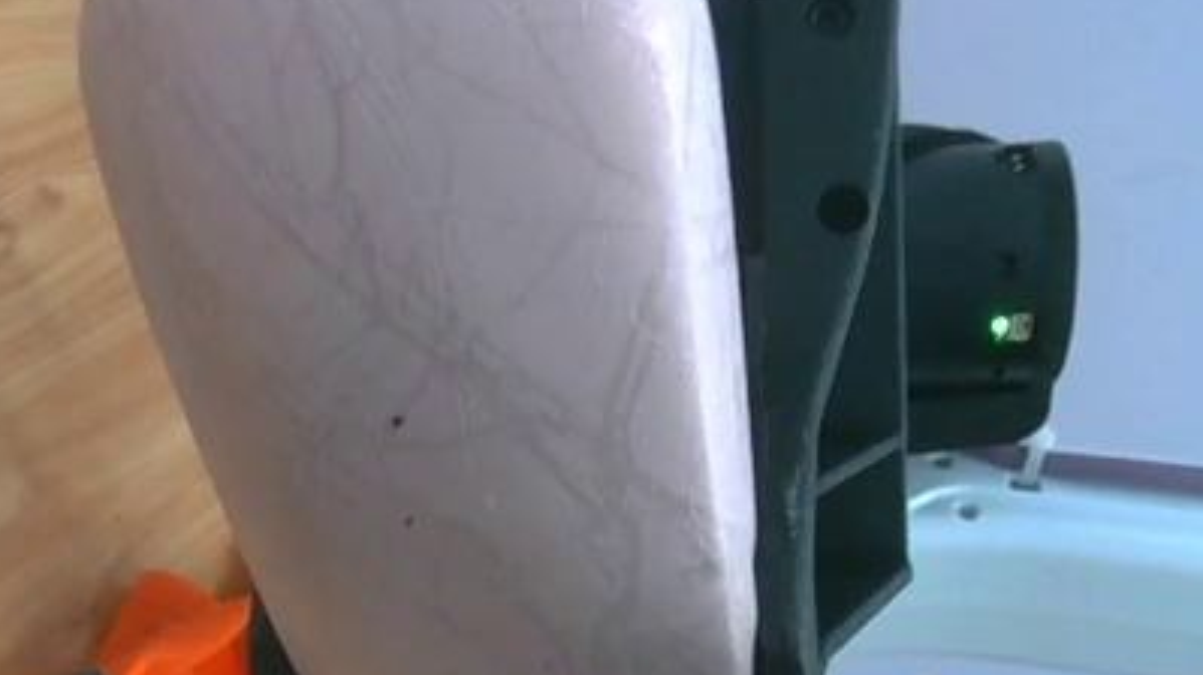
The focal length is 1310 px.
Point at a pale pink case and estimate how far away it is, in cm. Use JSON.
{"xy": [405, 88], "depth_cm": 11.1}
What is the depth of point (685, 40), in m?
0.112
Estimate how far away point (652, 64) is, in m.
0.110
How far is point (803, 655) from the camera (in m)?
0.156
